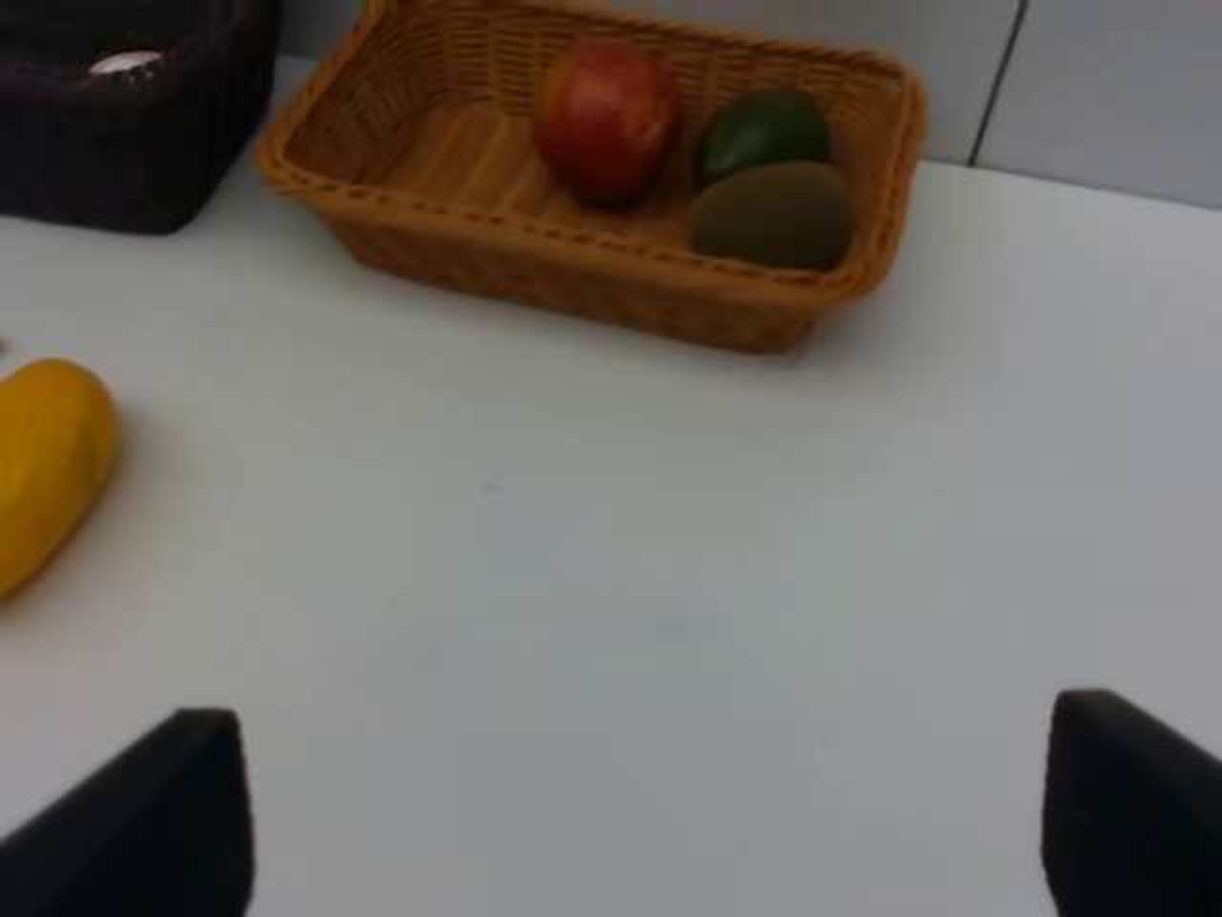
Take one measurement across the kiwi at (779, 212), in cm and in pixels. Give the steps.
Physical size ≈ 7.4 cm
Edge pixels: (694, 205), (854, 220)
Size in pixels = √((854 - 694)² + (220 - 205)²) = 161 px
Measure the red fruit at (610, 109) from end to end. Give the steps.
Physical size ≈ 7.3 cm
Edge pixels: (571, 189), (639, 52)
Size in pixels = √((639 - 571)² + (189 - 52)²) = 153 px
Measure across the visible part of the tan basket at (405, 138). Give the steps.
Physical size ≈ 29.7 cm
Edge pixels: (279, 116), (903, 217)
Size in pixels = √((903 - 279)² + (217 - 116)²) = 632 px
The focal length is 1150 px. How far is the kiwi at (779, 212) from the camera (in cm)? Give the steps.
Depth = focal length · physical size / size in pixels = 1150 · 7.4 / 161 = 52.9 cm
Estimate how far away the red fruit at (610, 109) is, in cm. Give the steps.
Depth = focal length · physical size / size in pixels = 1150 · 7.3 / 153 = 54.9 cm
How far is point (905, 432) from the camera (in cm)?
53.2
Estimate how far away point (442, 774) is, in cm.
41.6
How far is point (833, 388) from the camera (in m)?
0.551
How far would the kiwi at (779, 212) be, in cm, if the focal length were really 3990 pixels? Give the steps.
Depth = focal length · physical size / size in pixels = 3990 · 7.4 / 161 = 183.4 cm
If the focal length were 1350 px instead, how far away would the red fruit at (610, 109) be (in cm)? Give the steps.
Depth = focal length · physical size / size in pixels = 1350 · 7.3 / 153 = 64.4 cm
